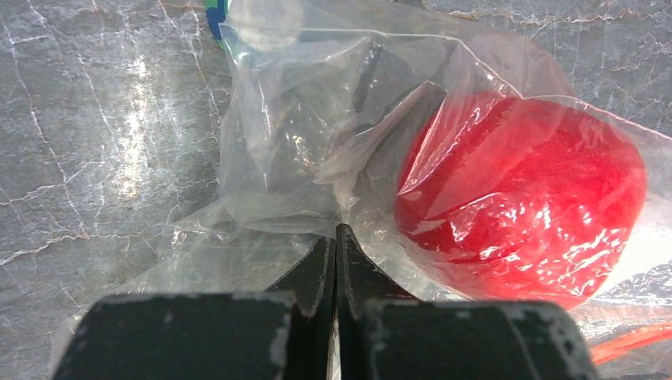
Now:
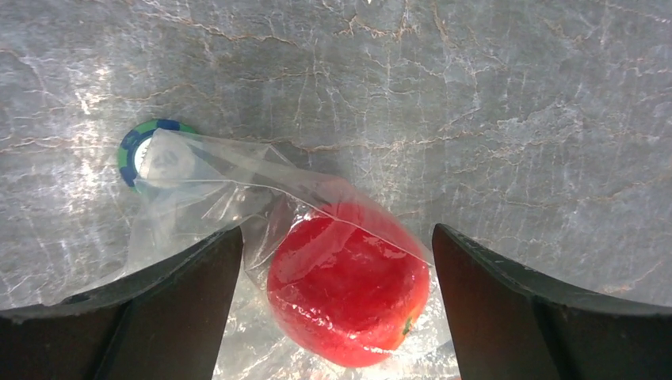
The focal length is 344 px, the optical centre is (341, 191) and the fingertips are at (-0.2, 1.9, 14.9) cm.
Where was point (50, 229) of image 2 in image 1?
[115, 96]
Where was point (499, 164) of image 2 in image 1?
[666, 64]
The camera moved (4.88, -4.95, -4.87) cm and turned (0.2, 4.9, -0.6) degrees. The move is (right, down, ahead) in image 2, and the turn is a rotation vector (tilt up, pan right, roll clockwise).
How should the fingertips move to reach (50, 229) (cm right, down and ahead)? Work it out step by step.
In image 1: (115, 96)
Lens distortion: small
Without the rotation = (115, 96) rotated by (-0.2, -4.9, 0.6) degrees = (72, 89)
Parallax in y = 89 - 229 = -140 px
Pixels from centre = 89 - 191 = -102 px
Depth = (focal length * move down - pixels from centre * move ahead) / parallax = (344 * (-4.95) - (-102) * (-4.87)) / (-140) = (-1702.8 - 496.74) / (-140) = -2199.54 / (-140) = 15.7 cm
Right of the camera: about -13.5 cm
Down from the camera: about 1.8 cm
Offset = (right, down, depth) - fingertips = (-13.5, 1.8, 15.7) - (-0.2, 1.9, 14.9) = (-13.3, -0.1, 0.8) cm
Would the fingertips close on that exact spot? no
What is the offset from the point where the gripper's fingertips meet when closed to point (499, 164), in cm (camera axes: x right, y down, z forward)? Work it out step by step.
In image 1: (666, 64)
Lens distortion: small
Without the rotation = (666, 64) rotated by (-0.2, -4.9, 0.6) degrees = (615, 77)
Parallax in x = 615 - 499 = 116 px
Pixels from centre = 615 - 341 = 274 px
Depth = (focal length * move right - pixels from centre * move ahead) / parallax = (344 * 4.88 - 274 * (-4.87)) / 116 = (1678.72 - (-1334.38)) / 116 = 3013.1 / 116 = 26.0 cm
Right of the camera = (x - centre x) * depth / focal length = (499 - 341) * 26.0 / 344 = 11.9 cm
Down from the camera = (y - centre y) * depth / focal length = (164 - 191) * 26.0 / 344 = -2.0 cm
Offset = (right, down, depth) - fingertips = (11.9, -2.0, 26.0) - (-0.2, 1.9, 14.9) = (12.1, -3.9, 11.1) cm
Would the fingertips close on that exact spot? no
